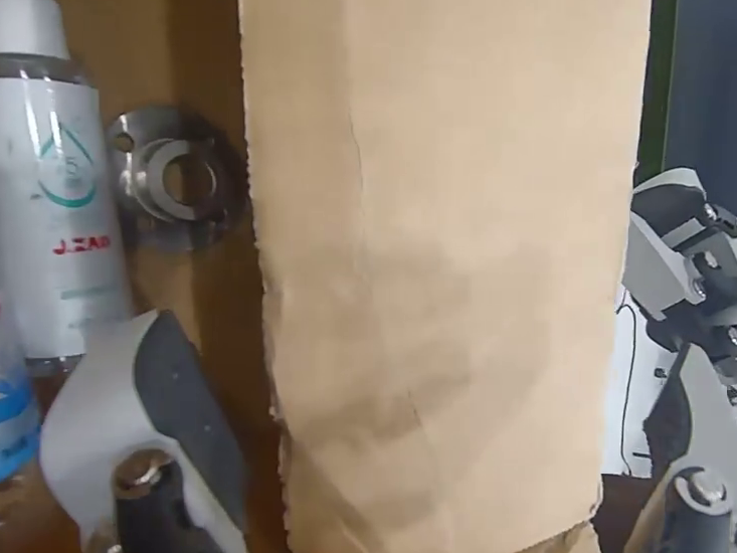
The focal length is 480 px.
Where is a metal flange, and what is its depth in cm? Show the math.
Location: (173, 173)
Edge pixels: (168, 105), (192, 251)
Span in pixels = √((192 − 168)² + (251 − 105)²) = 148 px
Physical span ≈ 5.5 cm
Distance from the camera = focal length × physical span / span in pixels = 480 × 5.5 / 148 = 17.8 cm
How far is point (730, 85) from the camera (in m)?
0.978
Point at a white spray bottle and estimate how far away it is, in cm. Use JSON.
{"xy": [35, 164], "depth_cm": 13.4}
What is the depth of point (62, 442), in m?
0.077
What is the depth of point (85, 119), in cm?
14.5
